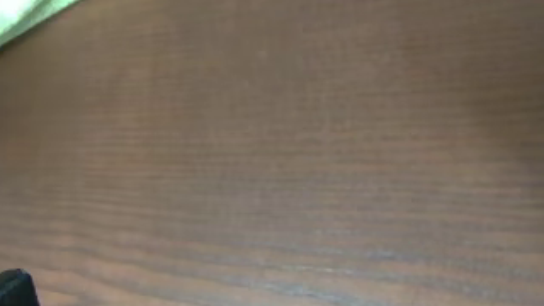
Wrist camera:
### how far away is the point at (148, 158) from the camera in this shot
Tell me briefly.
The point at (148, 158) sits 12 in from the camera.

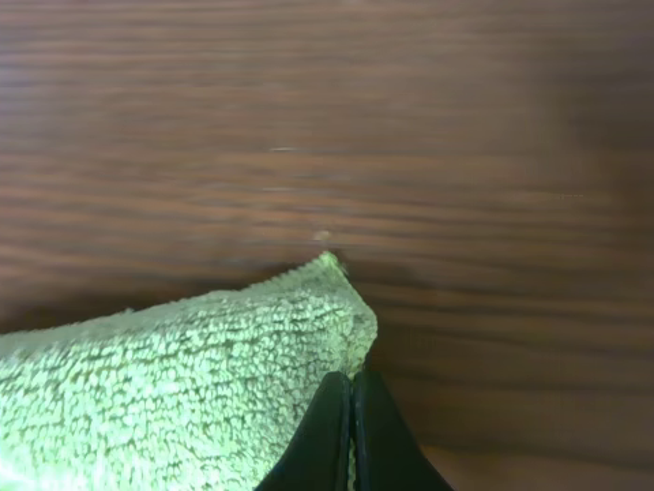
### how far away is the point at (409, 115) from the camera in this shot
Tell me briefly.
The point at (409, 115) sits 5 in from the camera.

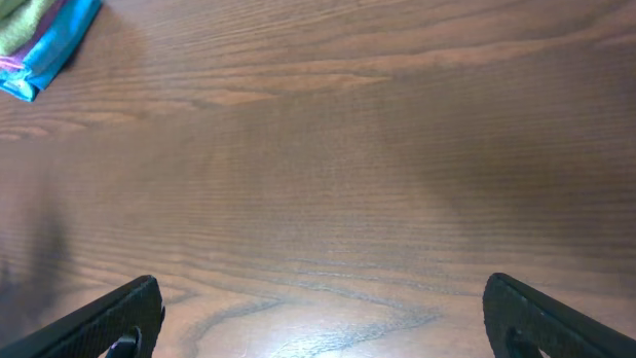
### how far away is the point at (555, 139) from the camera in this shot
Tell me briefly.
The point at (555, 139) sits 9 in from the camera.

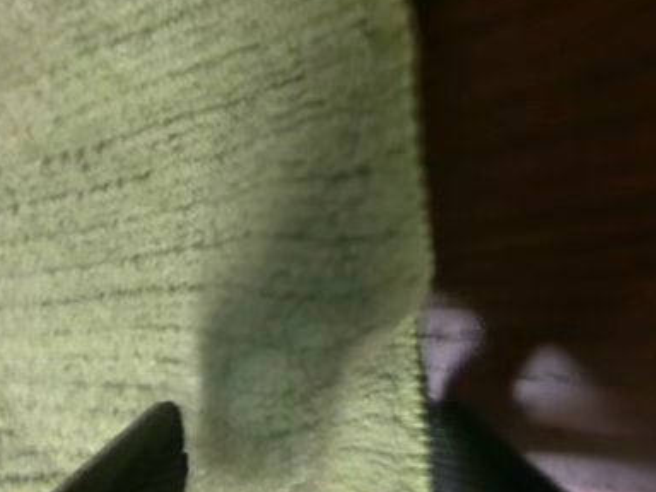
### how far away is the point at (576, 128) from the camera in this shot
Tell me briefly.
The point at (576, 128) sits 3 in from the camera.

